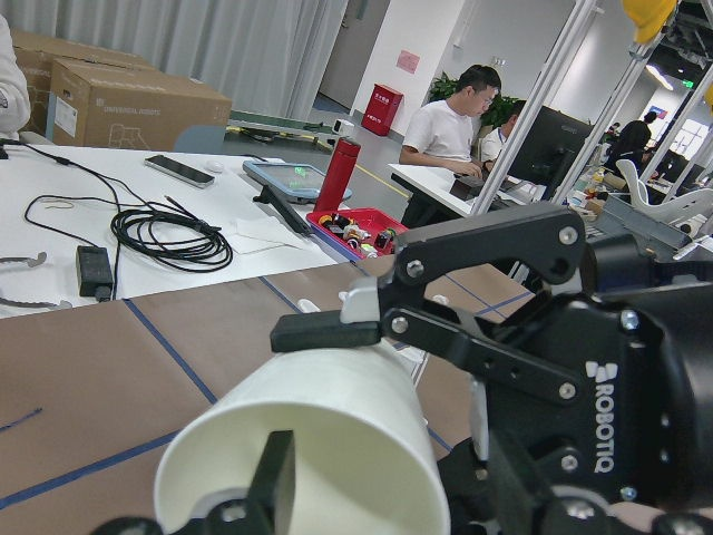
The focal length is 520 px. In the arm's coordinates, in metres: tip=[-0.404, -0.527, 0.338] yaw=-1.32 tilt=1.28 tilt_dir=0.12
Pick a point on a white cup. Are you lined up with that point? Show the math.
White cup: pixel (368, 478)
Where the gripper would land if lowered vertically: (399, 455)
Gap right in the image ≈ -0.002 m
Gap up in the image ≈ 0.010 m, after correcting for the viewing angle (in raw pixels, the point is below the landing spot)
Image right, in the arm's axes = (cos(yaw), sin(yaw)) = (cos(-1.32), sin(-1.32)) = (0.248, -0.969)
Image up, in the arm's axes = (-sin(yaw), cos(yaw)) = (0.969, 0.248)
Move = gap right × image right + gap up × image up = -0.002 × (0.248, -0.969) + 0.010 × (0.969, 0.248) = (0.009, 0.004) m
Target = tip + move = (-0.404, -0.527) + (0.009, 0.004) = (-0.395, -0.523) m
Length of the move = √(0.009² + 0.004²) = 0.010 m
Lined up (within 0.02 m)? 0.010 < 0.02, so yes
